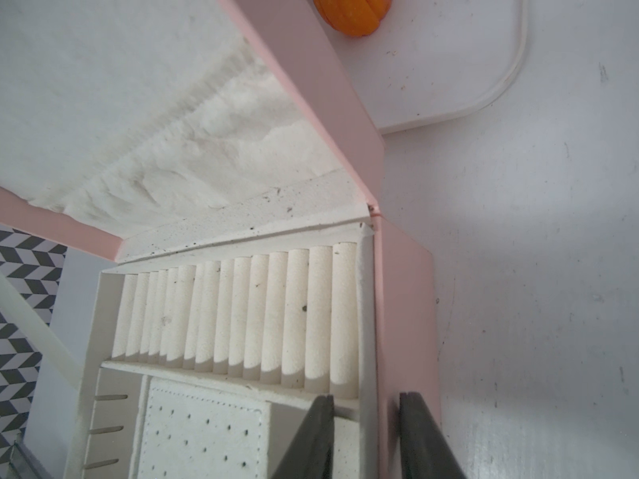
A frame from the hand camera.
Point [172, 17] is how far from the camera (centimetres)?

It's about 7.2cm away.

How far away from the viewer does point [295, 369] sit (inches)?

4.5in, roughly.

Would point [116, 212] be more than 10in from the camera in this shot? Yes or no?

no

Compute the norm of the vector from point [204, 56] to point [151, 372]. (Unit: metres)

About 0.150m.

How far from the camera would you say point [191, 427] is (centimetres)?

Approximately 16.4cm.

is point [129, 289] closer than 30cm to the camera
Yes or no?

yes

